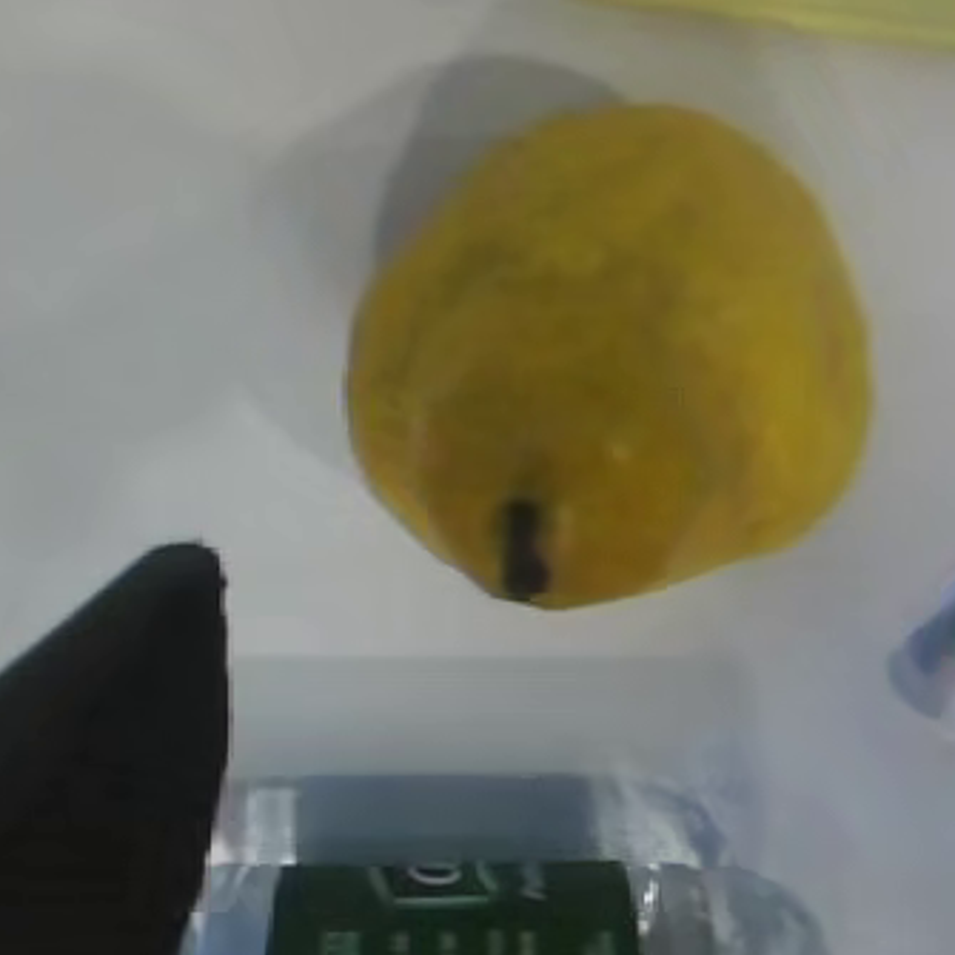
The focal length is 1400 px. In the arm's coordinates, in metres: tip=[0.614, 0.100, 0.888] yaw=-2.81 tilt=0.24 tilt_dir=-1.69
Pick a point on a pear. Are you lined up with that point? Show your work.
Pear: pixel (608, 357)
Going straight down, the gripper lands at: (574, 544)
Gap right in the image ~ 0.005 m
Gap up in the image ~ 0.016 m
Image right, in the arm's axes = (cos(yaw), sin(yaw)) = (cos(-2.81), sin(-2.81)) = (-0.946, -0.326)
Image up, in the arm's axes = (-sin(yaw), cos(yaw)) = (0.326, -0.946)
Move = gap right * image right + gap up * image up = 0.005 * (-0.946, -0.326) + 0.016 * (0.326, -0.946) = (0.000, -0.017) m
Target = tip + move = (0.614, 0.100) + (0.000, -0.017) = (0.614, 0.083) m
Length of the move = sqrt(0.000**2 + (-0.017)**2) = 0.017 m
Lined up (within 0.02 m)? 0.017 < 0.02, so yes
